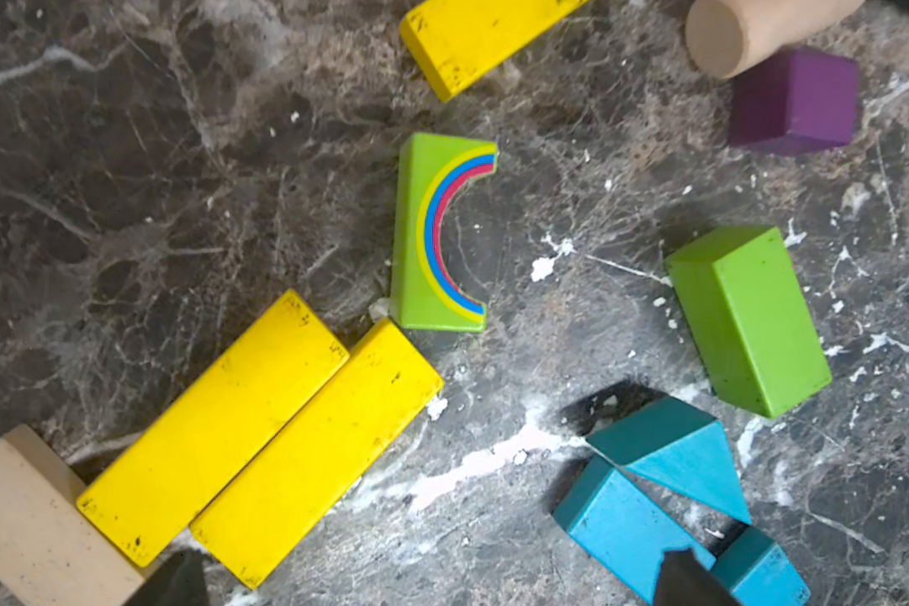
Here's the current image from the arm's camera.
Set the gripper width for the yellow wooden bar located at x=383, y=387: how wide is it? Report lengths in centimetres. Around 2.9cm, I'd say.
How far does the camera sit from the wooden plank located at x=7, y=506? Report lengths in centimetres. Looks like 17.0cm.
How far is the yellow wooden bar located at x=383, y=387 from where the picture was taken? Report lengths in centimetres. Close to 19.1cm.
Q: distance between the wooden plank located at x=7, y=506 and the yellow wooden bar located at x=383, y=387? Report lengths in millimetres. That's roughly 117mm.
